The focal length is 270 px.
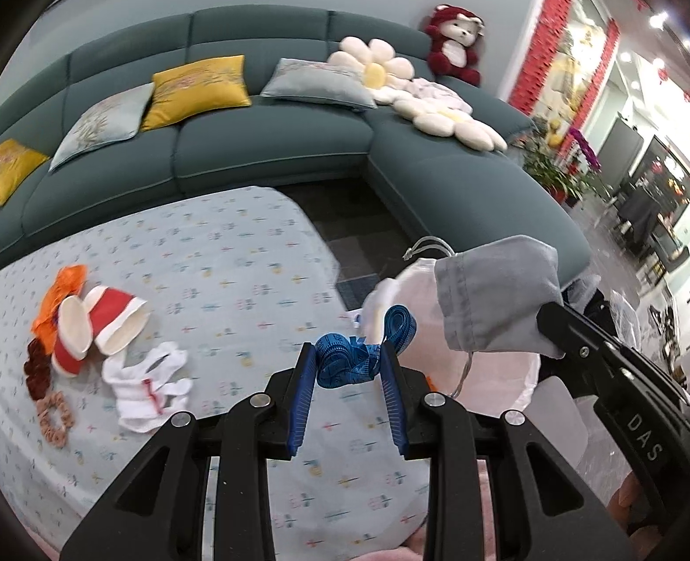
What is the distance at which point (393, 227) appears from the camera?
45.10 inches

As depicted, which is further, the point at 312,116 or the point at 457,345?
the point at 312,116

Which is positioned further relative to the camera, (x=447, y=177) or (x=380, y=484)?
(x=447, y=177)

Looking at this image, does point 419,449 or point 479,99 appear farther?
point 479,99

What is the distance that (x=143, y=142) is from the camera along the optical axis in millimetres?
619

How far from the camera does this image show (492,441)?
6.0 cm

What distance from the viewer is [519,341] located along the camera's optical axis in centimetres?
13.0

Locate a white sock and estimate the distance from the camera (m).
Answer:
(144,384), 0.211 m

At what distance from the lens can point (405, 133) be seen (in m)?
0.854

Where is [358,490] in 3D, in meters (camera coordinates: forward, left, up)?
(0.209, -0.013, -0.208)

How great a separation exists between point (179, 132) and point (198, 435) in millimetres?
1006

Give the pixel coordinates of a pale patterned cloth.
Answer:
(214,266)

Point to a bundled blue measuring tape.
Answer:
(346, 356)

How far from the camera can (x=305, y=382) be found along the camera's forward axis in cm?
9.3

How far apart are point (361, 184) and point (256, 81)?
0.732 metres

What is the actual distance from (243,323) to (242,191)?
27.4 centimetres

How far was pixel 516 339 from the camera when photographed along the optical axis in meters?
0.132

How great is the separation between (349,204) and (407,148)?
0.444 m

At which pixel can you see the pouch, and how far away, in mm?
[499,292], 142 mm

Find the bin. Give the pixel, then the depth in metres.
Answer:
(499, 384), 0.349 metres

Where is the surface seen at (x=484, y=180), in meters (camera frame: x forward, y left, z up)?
(0.723, -0.436, 0.310)

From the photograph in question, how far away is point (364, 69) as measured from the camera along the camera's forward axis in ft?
3.499
